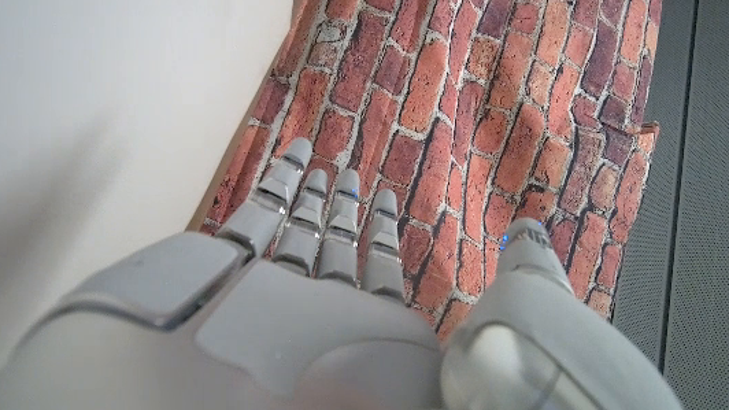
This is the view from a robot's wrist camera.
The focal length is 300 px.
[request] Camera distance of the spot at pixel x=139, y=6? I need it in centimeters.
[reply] 18 centimeters
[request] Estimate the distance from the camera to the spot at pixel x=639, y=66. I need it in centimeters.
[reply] 76 centimeters
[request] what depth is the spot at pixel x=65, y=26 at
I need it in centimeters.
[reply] 14 centimeters
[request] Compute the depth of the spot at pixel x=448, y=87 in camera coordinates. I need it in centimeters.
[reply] 64 centimeters
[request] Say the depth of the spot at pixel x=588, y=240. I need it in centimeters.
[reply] 67 centimeters
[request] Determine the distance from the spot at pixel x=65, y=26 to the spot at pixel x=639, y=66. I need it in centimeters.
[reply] 106 centimeters
